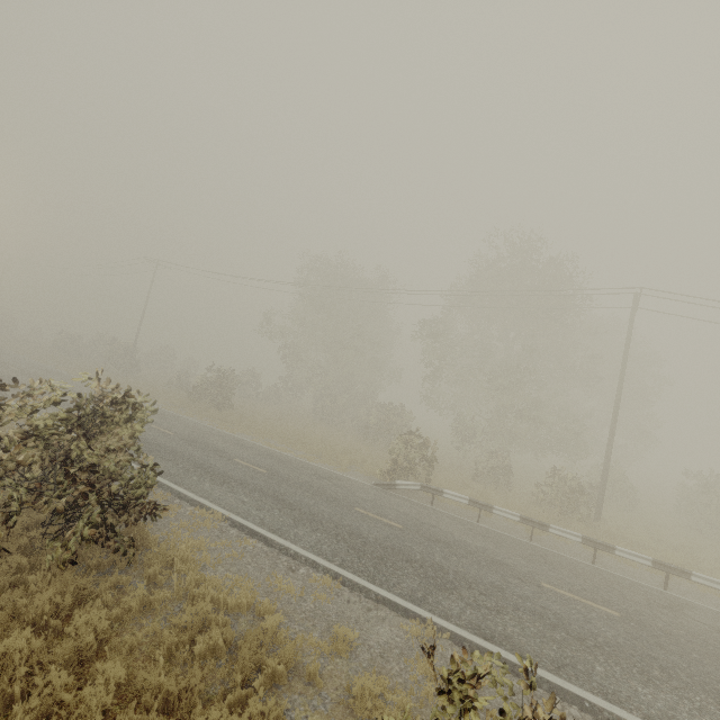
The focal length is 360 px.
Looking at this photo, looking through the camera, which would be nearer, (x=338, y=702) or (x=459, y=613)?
(x=338, y=702)

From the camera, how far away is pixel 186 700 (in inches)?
197

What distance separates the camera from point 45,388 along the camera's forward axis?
7.10m

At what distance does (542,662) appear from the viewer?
6.85m

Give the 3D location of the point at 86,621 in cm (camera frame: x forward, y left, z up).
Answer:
(545, 414, -396)

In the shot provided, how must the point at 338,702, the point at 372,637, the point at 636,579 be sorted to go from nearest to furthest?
the point at 338,702 < the point at 372,637 < the point at 636,579

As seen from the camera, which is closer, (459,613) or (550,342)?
(459,613)

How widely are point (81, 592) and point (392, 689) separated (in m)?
5.52

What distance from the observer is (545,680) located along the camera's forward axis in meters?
6.46

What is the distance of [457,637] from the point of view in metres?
7.14

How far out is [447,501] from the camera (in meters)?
16.4

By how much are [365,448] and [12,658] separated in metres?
19.1

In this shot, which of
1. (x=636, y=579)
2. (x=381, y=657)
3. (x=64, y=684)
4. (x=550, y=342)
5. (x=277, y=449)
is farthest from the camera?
(x=550, y=342)

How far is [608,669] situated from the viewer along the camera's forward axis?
22.8ft

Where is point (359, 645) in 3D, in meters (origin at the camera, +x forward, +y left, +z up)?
(6.52, 0.01, -5.16)

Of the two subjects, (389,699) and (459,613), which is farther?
(459,613)

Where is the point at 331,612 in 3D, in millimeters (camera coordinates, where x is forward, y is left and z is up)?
(7242, 577, -5081)

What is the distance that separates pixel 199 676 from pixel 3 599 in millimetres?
3869

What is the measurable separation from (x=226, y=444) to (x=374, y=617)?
11964 mm

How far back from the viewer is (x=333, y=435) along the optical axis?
84.1 ft
